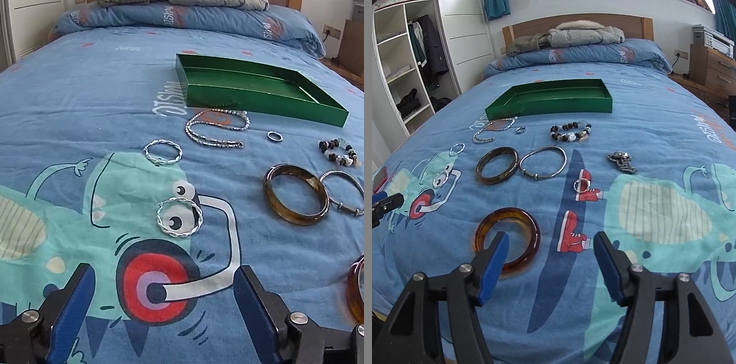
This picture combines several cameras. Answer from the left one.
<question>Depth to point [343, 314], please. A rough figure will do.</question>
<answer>About 15 centimetres</answer>
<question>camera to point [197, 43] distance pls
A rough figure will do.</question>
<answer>About 83 centimetres</answer>
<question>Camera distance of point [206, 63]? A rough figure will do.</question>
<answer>About 51 centimetres</answer>
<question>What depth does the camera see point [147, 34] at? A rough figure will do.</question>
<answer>About 90 centimetres</answer>
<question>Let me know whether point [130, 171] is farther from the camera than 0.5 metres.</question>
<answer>No</answer>
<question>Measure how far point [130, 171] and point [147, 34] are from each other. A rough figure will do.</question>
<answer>About 90 centimetres</answer>
